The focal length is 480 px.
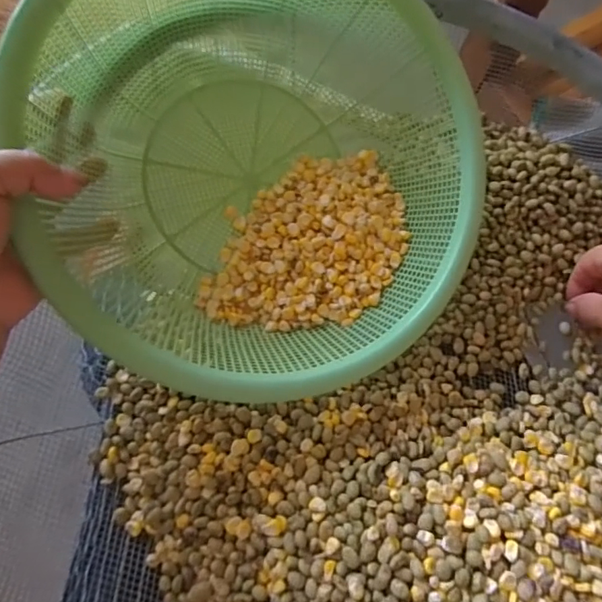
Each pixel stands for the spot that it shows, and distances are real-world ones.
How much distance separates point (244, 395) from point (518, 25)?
0.339m

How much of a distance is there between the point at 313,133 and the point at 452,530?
29.8cm

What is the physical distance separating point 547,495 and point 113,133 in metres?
0.368

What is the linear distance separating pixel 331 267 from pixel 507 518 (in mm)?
194

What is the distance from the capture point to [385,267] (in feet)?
1.168

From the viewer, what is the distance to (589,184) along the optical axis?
14.78 inches

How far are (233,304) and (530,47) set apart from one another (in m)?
0.302

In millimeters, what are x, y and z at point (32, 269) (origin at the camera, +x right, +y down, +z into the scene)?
(-134, -16, 250)

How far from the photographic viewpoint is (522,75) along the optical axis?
18.98 inches

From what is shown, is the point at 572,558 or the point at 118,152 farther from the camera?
the point at 118,152

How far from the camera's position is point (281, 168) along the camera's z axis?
381mm

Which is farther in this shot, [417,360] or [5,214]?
[417,360]

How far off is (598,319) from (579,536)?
5.30 inches

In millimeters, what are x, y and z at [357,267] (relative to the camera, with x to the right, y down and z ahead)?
(43, -26, 356)

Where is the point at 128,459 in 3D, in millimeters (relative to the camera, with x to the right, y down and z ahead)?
(-115, 106, 342)

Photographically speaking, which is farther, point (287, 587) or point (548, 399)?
point (548, 399)

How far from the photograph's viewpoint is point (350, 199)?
0.373 meters

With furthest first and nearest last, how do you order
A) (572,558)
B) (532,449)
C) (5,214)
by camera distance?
(532,449)
(572,558)
(5,214)

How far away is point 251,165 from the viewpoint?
37.2 cm

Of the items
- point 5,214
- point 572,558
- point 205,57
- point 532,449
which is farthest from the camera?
point 205,57

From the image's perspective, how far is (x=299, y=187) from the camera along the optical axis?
0.372 metres

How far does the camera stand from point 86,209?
0.327m

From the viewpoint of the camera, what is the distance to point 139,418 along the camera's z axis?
34.9 cm
